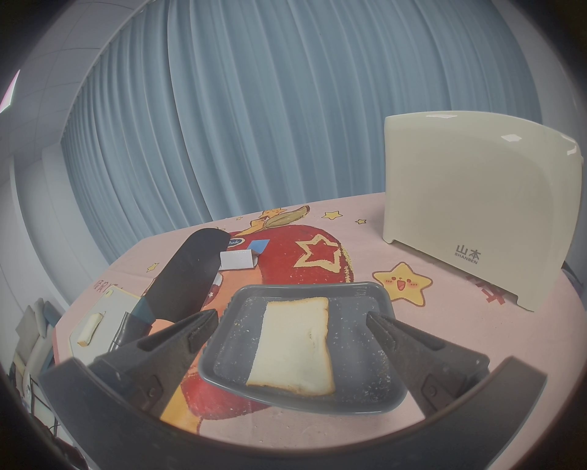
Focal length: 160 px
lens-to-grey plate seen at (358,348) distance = 3.8 inches
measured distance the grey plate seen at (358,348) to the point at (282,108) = 37.3 inches
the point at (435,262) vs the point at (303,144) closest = the point at (435,262)
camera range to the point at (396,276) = 6.0 inches
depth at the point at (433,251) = 5.6 inches
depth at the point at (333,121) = 27.5 inches
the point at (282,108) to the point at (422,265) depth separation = 20.9 inches
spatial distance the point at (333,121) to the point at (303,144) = 7.8 inches
